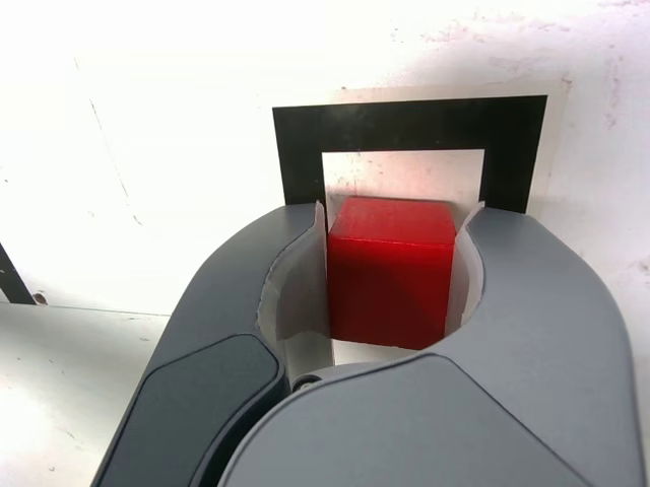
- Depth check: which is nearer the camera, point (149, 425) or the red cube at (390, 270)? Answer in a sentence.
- Point (149, 425) is closest.
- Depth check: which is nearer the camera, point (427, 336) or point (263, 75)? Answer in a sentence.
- Point (427, 336) is closest.
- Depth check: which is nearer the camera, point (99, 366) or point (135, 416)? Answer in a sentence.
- Point (135, 416) is closest.
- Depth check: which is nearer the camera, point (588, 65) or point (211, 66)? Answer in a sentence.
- Point (588, 65) is closest.
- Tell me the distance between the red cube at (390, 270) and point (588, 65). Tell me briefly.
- Somewhere around 93 mm.
